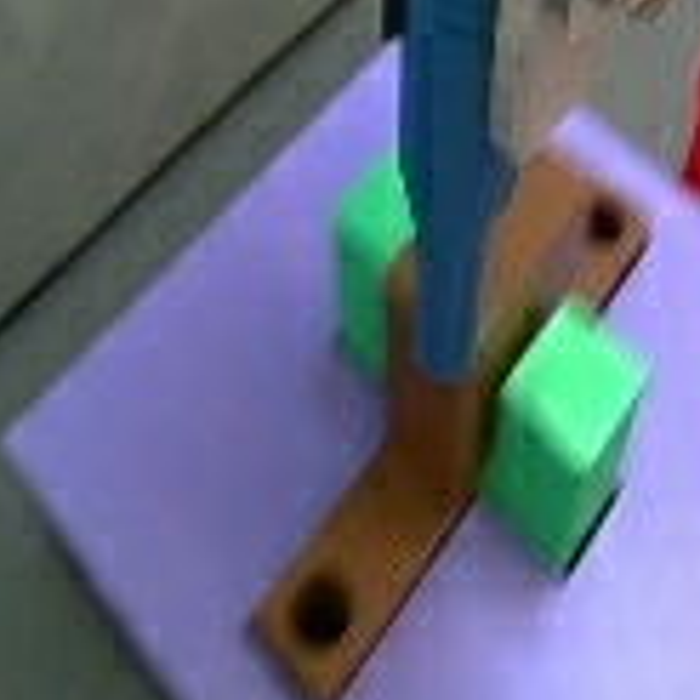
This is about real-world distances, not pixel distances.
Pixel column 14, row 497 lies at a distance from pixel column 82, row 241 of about 9.6 cm.
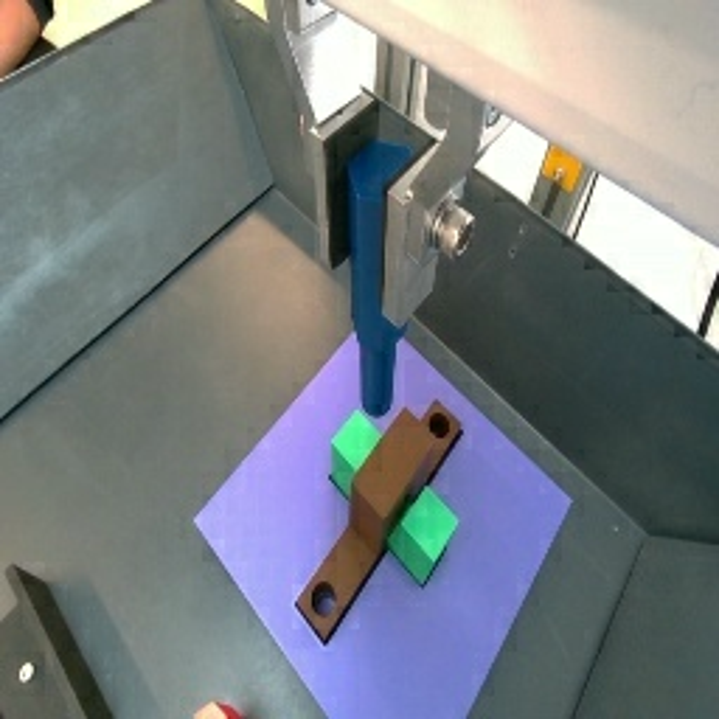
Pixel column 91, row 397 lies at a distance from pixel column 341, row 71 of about 45.4 cm.
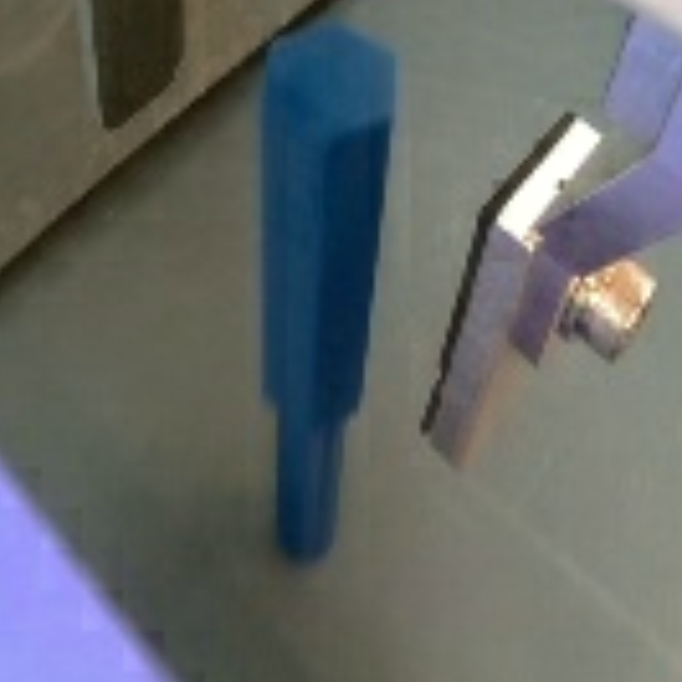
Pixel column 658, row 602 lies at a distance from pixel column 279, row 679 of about 9.1 cm.
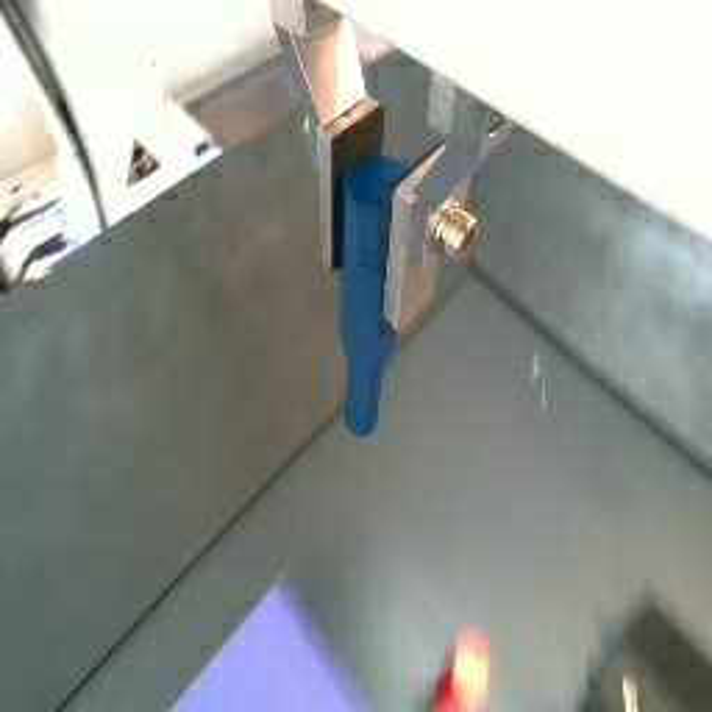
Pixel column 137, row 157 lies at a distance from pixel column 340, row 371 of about 26.1 cm.
